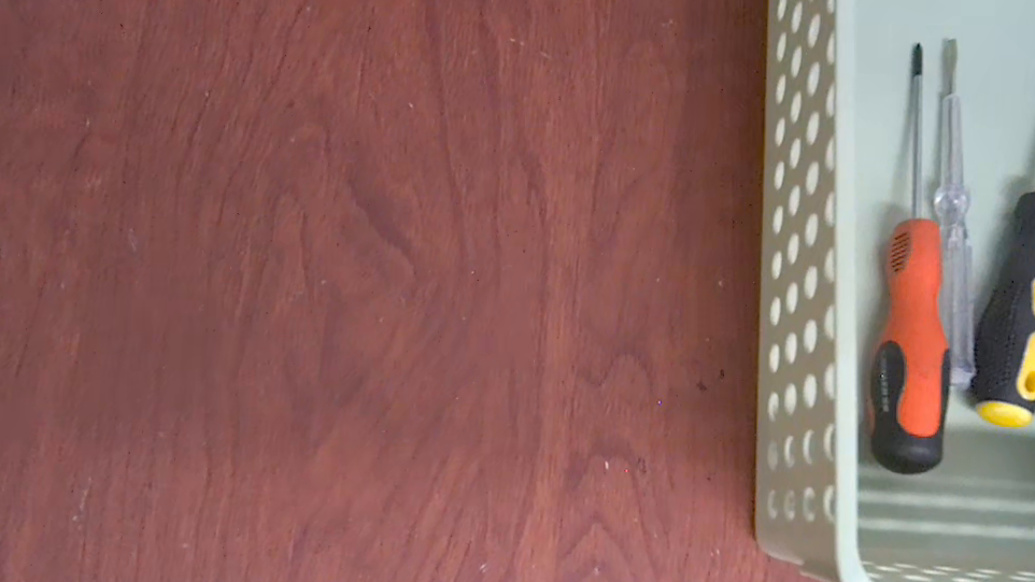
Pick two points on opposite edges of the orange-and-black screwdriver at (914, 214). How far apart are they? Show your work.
Physical size ~ 16.1 cm
Opposite edges: (906, 473), (920, 45)
Apparent size = sqrt((920 - 906)**2 + (473 - 45)**2) = 428 px
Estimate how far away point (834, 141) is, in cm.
19.7
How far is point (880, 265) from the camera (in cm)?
27.3
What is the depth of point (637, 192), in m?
0.267
